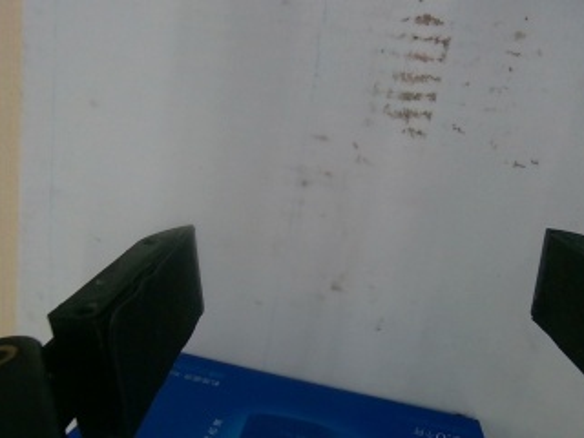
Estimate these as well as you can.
**Question:** From this vantage point, how far off is the point at 73,274, in inches?
**Answer:** 12.4 inches

**Question:** Tell me the distance between the point at 24,316 and the point at 230,292. (in inches)
**Answer:** 6.9 inches

**Question:** the depth at the point at 230,292, in inches?
**Answer:** 11.5 inches

**Question:** Of the point at 24,316 and the point at 112,55, is the latter farther from the camera?
**Answer:** no

